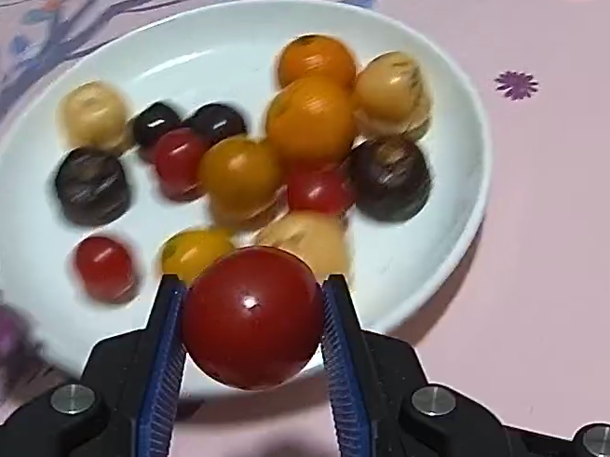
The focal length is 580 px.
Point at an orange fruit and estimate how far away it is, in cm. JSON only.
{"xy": [310, 120], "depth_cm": 26.0}
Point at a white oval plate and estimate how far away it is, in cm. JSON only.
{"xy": [217, 53], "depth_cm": 36.5}
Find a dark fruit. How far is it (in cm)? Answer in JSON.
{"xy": [93, 191], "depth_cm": 27.9}
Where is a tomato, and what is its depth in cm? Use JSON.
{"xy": [253, 313], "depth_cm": 10.6}
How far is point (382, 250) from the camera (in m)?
0.246
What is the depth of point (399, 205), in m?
0.247
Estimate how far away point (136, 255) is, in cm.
24.7
